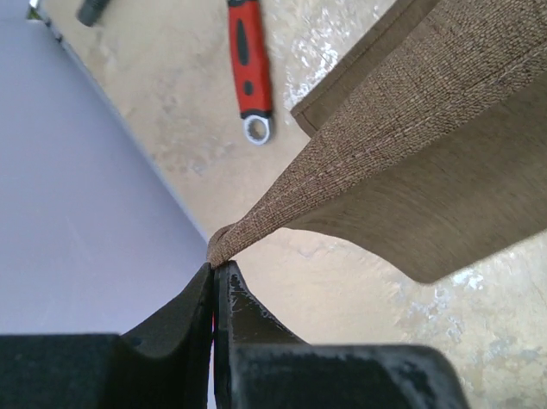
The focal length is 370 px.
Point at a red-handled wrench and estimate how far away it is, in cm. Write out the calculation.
Location: (248, 55)
Opposite edges: (233, 72), (268, 66)
Span in the image = sqrt((268 - 233)^2 + (72 - 66)^2) = 36 px
Real span ≈ 3.5 cm
Depth = focal length * real span / span in the image = 370 * 3.5 / 36 = 36.0 cm
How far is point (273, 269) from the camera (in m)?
0.435
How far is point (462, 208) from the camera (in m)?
0.252
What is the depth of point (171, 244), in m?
0.498
